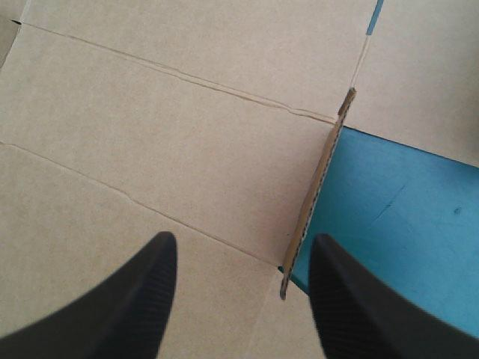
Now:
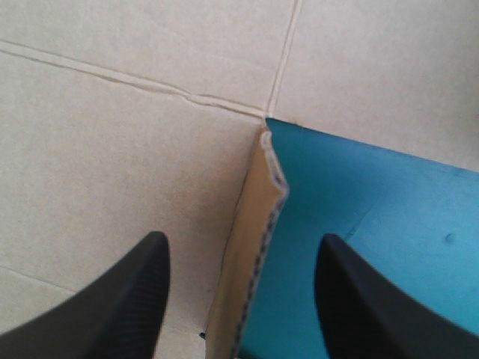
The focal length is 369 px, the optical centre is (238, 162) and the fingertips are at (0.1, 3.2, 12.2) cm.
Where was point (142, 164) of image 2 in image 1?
[255, 148]
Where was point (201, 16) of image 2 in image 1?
[303, 66]
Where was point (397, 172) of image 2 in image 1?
[420, 164]
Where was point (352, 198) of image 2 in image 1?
[390, 180]
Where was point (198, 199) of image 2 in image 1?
[288, 172]
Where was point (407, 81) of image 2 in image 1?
[425, 106]
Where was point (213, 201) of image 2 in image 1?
[297, 174]
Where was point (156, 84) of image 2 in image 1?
[271, 102]
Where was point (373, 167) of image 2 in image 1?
[404, 160]
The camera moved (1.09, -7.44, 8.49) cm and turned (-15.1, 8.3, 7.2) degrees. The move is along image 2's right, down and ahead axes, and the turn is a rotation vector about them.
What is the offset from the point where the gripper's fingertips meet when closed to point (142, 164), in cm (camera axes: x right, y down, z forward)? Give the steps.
In image 1: (255, 148)
Lens distortion: small
With the camera's turn undone = (255, 148) rotated by (15.1, -8.3, -7.2) degrees = (192, 48)
Shift in y = 48 − 164 = -116 px
Pixels from centre = 48 − 162 = -114 px
Depth = (focal length × move down − pixels from centre × move ahead) / shift = (369 × (-7.44) − (-114) × 8.49) / (-116) = (-2745.36 − (-967.86)) / (-116) = -1777.5 / (-116) = 15.3 cm
Right of the camera = (x − centre x) × depth / focal length = (142 − 238) × 15.3 / 369 = -4.0 cm
Down from the camera = (y − centre y) × depth / focal length = (164 − 162) × 15.3 / 369 = 0.1 cm
Offset = (right, down, depth) − fingertips = (-4.0, 0.1, 15.3) − (0.1, 3.2, 12.2) = (-4.1, -3.1, 3.1) cm
Is that point where the fingertips would close? no
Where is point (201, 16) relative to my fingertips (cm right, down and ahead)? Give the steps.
In image 1: (303, 66)
Lens distortion: small
With the camera's turn undone = (303, 66) rotated by (15.1, -8.3, -7.2) degrees = (233, -51)
Shift in y = -51 − 16 = -67 px
Pixels from centre = -51 − 162 = -213 px
Depth = (focal length × move down − pixels from centre × move ahead) / shift = (369 × (-7.44) − (-213) × 8.49) / (-67) = (-2745.36 − (-1808.37)) / (-67) = -936.99 / (-67) = 14.0 cm
Right of the camera = (x − centre x) × depth / focal length = (201 − 238) × 14.0 / 369 = -1.4 cm
Down from the camera = (y − centre y) × depth / focal length = (16 − 162) × 14.0 / 369 = -5.5 cm
Offset = (right, down, depth) − fingertips = (-1.4, -5.5, 14.0) − (0.1, 3.2, 12.2) = (-1.5, -8.7, 1.8) cm
Is that point where the fingertips would close? no
